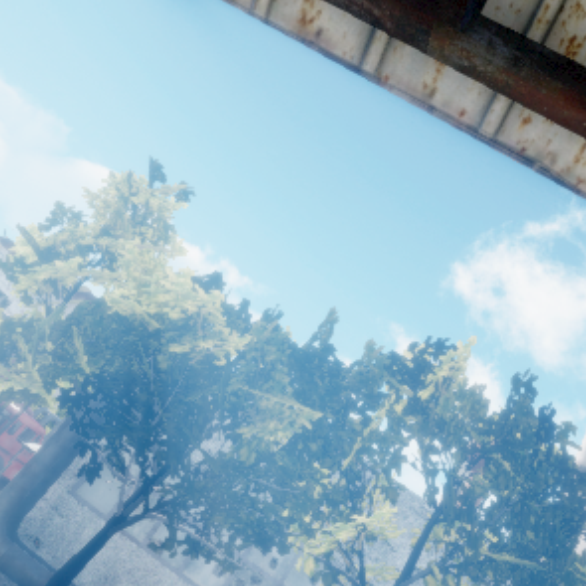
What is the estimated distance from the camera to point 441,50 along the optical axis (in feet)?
4.09

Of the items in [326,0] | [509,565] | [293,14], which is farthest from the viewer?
[509,565]

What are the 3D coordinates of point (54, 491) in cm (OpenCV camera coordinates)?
(-656, 539, 2172)

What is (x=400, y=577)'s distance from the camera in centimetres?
1499

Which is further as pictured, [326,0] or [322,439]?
[322,439]

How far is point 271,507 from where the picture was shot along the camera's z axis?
15695 millimetres

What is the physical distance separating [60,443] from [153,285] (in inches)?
301

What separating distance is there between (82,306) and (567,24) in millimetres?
15016

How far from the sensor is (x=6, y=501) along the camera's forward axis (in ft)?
64.1

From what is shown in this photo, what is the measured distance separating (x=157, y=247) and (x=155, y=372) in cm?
318

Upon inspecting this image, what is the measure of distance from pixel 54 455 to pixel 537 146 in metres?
20.3

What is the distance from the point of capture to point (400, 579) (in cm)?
1495

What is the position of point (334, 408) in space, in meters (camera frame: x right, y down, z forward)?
(0.99, 2.23, 13.84)

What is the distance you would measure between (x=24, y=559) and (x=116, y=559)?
107 inches

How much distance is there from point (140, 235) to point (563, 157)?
1725cm

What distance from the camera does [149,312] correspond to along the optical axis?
604 inches

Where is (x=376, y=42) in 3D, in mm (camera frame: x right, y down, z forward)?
(192, -585, 1397)

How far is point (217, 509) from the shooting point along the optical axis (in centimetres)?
1577

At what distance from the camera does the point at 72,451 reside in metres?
21.0

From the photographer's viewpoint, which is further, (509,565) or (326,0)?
(509,565)

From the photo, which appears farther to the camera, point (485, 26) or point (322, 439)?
point (322, 439)

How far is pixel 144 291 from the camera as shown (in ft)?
51.8

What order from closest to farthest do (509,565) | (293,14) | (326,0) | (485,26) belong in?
(485,26) → (326,0) → (293,14) → (509,565)
